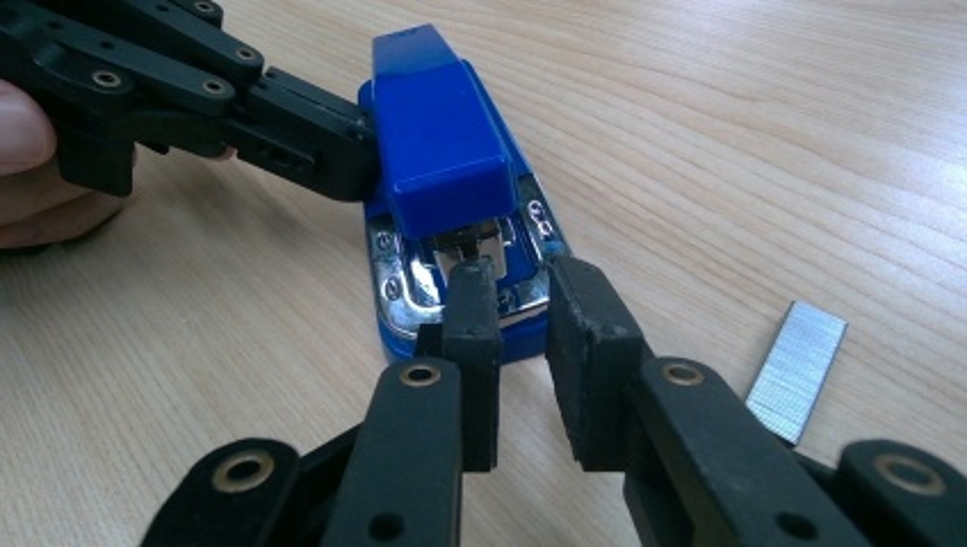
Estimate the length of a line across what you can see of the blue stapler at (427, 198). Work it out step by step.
Actual size ≈ 5.2 cm
Edges: (365, 207), (536, 184)
Size in pixels = √((536 - 365)² + (207 - 184)²) = 173 px
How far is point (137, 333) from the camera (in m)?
0.155
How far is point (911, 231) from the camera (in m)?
0.140
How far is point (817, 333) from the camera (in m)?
0.117
